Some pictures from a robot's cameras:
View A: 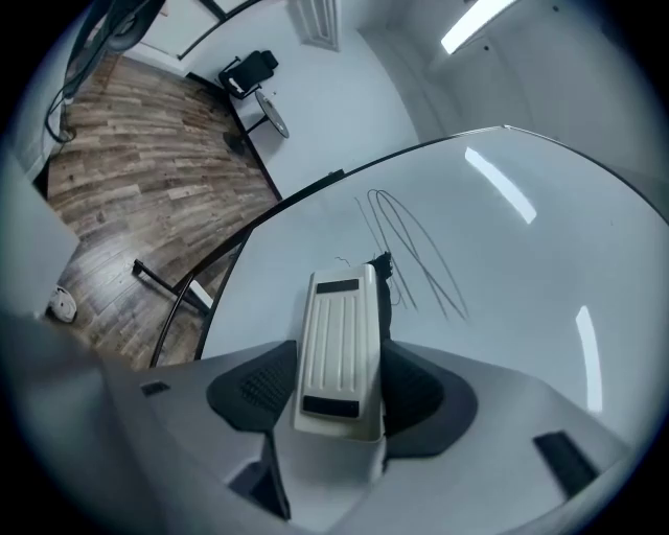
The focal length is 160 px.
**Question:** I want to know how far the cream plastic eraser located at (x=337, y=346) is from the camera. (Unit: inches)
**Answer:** 3.4

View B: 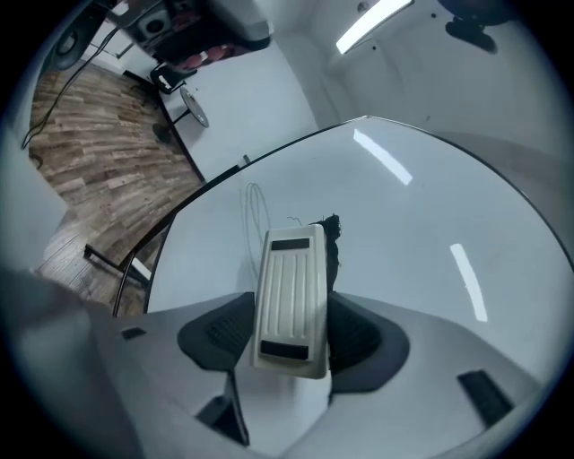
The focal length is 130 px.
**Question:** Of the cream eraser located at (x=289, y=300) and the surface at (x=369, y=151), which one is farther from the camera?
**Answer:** surface at (x=369, y=151)

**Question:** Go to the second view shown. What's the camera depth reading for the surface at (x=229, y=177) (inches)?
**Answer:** 17.2

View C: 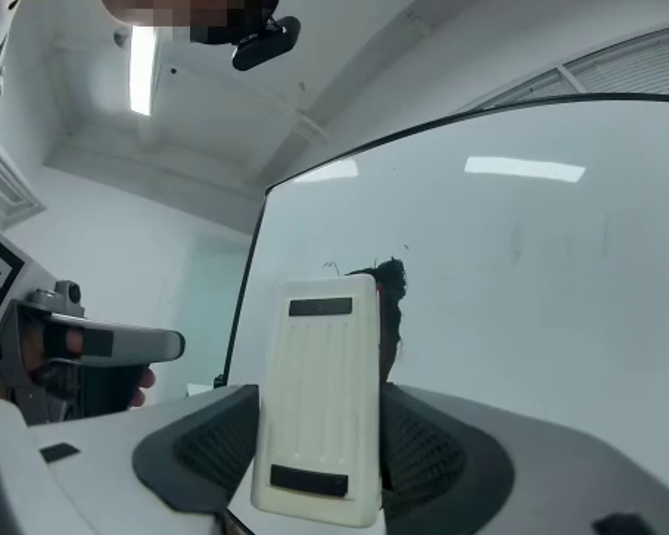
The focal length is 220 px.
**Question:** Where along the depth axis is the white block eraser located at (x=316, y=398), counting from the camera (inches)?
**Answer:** 3.1

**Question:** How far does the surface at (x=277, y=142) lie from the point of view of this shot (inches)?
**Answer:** 92.5

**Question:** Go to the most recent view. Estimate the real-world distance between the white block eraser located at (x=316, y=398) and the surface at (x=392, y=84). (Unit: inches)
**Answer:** 81.3

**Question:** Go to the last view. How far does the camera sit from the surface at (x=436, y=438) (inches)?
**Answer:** 2.0

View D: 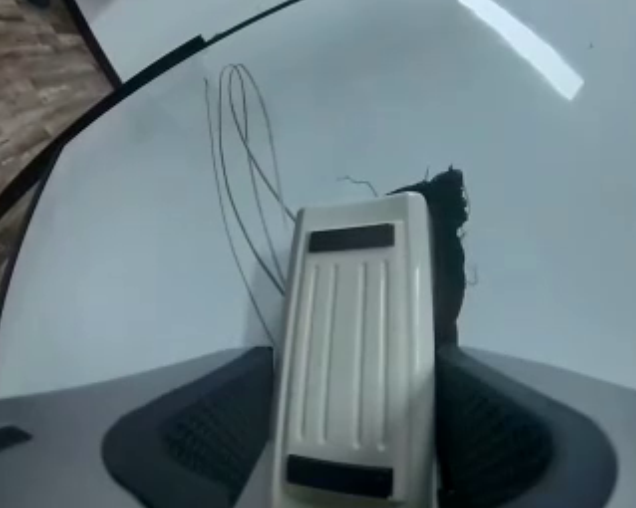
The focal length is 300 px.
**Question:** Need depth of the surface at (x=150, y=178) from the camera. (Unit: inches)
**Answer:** 9.7

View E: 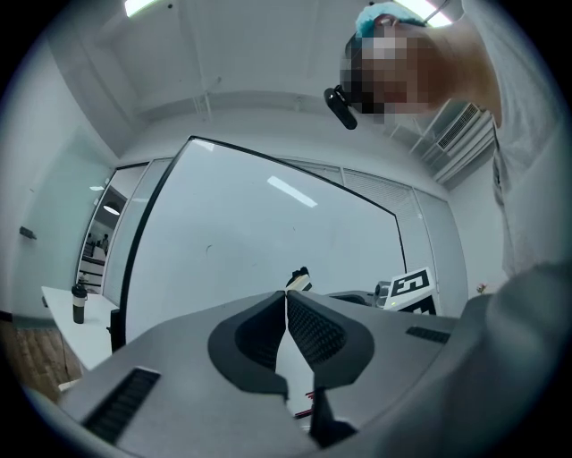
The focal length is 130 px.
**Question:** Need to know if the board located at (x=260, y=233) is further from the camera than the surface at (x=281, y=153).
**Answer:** Nope.

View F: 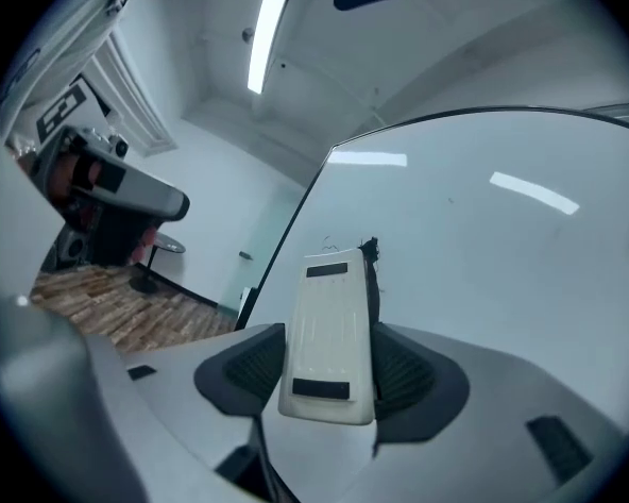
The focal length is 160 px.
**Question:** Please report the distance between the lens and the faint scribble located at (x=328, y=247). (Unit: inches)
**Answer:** 13.1

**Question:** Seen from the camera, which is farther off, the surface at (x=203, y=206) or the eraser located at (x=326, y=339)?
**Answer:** surface at (x=203, y=206)

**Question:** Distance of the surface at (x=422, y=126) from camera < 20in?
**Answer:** Yep.

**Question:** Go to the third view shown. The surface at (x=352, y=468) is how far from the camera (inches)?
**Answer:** 2.5

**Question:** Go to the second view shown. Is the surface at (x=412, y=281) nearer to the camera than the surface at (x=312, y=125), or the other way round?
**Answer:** surface at (x=412, y=281)

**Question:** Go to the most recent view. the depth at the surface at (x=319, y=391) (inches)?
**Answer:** 2.7

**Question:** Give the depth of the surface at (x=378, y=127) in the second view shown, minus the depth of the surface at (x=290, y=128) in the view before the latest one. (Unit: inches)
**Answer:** -42.9

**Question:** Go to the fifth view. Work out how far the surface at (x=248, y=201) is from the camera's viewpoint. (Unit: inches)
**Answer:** 15.0

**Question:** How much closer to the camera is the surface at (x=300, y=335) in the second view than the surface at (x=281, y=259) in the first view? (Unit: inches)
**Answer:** 7.3

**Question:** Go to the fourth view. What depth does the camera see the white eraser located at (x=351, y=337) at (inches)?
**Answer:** 3.6

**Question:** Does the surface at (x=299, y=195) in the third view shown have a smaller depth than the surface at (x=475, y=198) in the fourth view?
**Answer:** Nope.

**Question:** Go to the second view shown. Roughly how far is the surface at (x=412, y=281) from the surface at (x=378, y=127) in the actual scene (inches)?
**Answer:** 18.7

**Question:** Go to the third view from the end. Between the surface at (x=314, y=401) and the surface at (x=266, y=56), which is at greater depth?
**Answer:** surface at (x=266, y=56)

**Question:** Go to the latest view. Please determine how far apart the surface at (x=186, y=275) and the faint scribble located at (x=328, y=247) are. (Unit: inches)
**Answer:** 103.0

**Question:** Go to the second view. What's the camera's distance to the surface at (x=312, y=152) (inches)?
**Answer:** 13.3

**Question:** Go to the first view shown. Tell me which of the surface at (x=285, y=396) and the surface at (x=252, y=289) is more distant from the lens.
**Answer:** surface at (x=252, y=289)

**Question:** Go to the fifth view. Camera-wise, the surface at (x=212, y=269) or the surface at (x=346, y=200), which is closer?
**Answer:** surface at (x=212, y=269)

